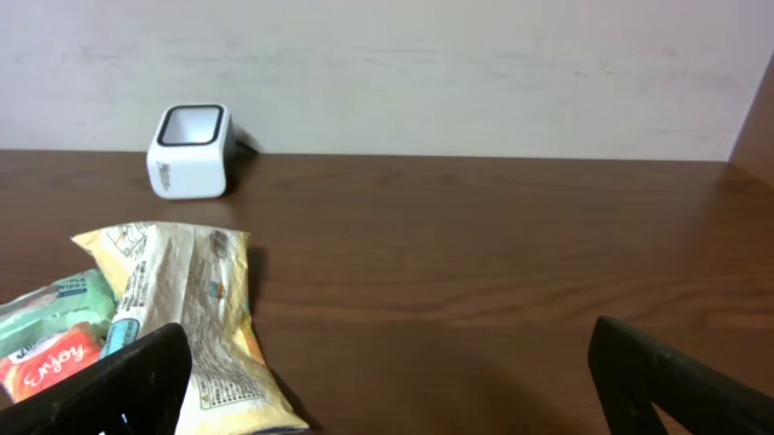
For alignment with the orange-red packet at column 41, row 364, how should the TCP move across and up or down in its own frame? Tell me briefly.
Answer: Move the gripper 20.5 centimeters left and 10.6 centimeters down.
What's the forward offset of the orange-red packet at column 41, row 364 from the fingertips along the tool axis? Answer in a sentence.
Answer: Ignoring sideways offset, the orange-red packet at column 41, row 364 is ahead of the fingertips along the approach axis by 10.1 centimeters.
